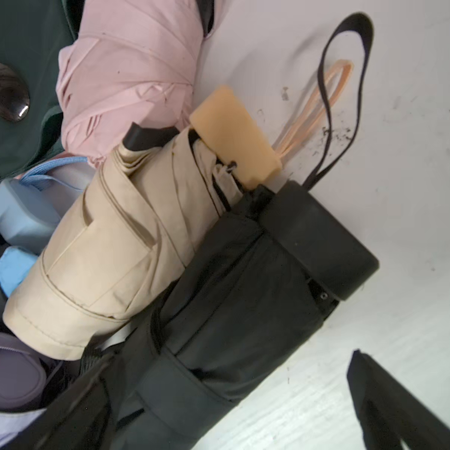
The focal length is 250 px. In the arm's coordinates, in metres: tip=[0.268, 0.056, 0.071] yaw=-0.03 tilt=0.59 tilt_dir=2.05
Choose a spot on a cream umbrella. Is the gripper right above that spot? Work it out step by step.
Cream umbrella: pixel (114, 253)
Spot straight below the gripper: (249, 344)
Gap right in the image ≈ -0.065 m
Gap up in the image ≈ 0.037 m
Image right, in the arm's axes = (cos(yaw), sin(yaw)) = (cos(-0.03), sin(-0.03)) = (1.000, -0.030)
Image up, in the arm's axes = (-sin(yaw), cos(yaw)) = (0.030, 1.000)
Move = gap right × image right + gap up × image up = -0.065 × (1.000, -0.030) + 0.037 × (0.030, 1.000) = (-0.064, 0.039) m
New position = tip + move = (0.268, 0.056) + (-0.064, 0.039) = (0.204, 0.095) m
Distance to move = √((-0.064)² + 0.039²) = 0.075 m
Lined up (within 0.02 m)? 0.075 ≥ 0.02, so no
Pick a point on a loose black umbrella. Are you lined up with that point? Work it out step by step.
Loose black umbrella: pixel (243, 272)
Spot straight below the gripper: (249, 344)
Gap right in the image ≈ -0.002 m
Gap up in the image ≈ 0.030 m
Image right, in the arm's axes = (cos(yaw), sin(yaw)) = (cos(-0.03), sin(-0.03)) = (1.000, -0.030)
Image up, in the arm's axes = (-sin(yaw), cos(yaw)) = (0.030, 1.000)
Move = gap right × image right + gap up × image up = -0.002 × (1.000, -0.030) + 0.030 × (0.030, 1.000) = (-0.001, 0.030) m
New position = tip + move = (0.268, 0.056) + (-0.001, 0.030) = (0.267, 0.086) m
Distance to move = √((-0.001)² + 0.030²) = 0.030 m
Lined up (within 0.02 m)? 0.030 ≥ 0.02, so no
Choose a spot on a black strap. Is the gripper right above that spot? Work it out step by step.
Black strap: pixel (363, 32)
Spot straight below the gripper: (249, 344)
Gap right in the image ≈ 0.055 m
Gap up in the image ≈ 0.154 m
Image right, in the arm's axes = (cos(yaw), sin(yaw)) = (cos(-0.03), sin(-0.03)) = (1.000, -0.030)
Image up, in the arm's axes = (-sin(yaw), cos(yaw)) = (0.030, 1.000)
Move = gap right × image right + gap up × image up = 0.055 × (1.000, -0.030) + 0.154 × (0.030, 1.000) = (0.060, 0.152) m
New position = tip + move = (0.268, 0.056) + (0.060, 0.152) = (0.328, 0.208) m
Distance to move = √(0.060² + 0.152²) = 0.163 m
Lined up (within 0.02 m)? 0.163 ≥ 0.02, so no
